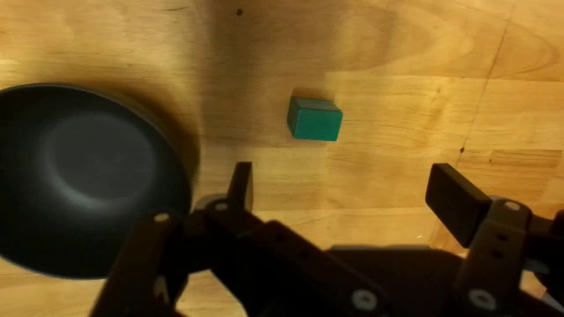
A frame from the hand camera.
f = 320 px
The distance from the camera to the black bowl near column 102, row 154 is 11.7 in.
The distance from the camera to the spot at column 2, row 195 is 10.5 in.
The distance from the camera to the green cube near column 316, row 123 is 11.1 in.
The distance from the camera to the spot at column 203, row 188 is 13.2 in.
